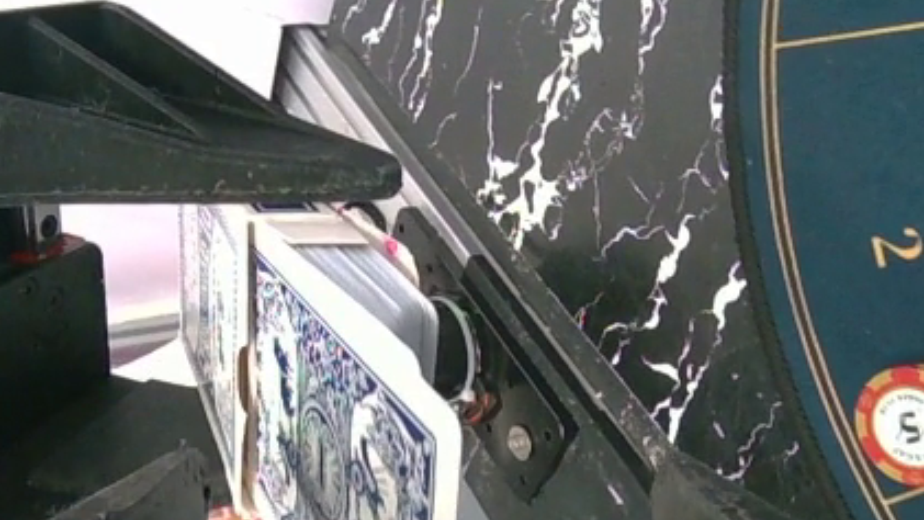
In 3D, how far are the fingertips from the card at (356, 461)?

2.5 centimetres

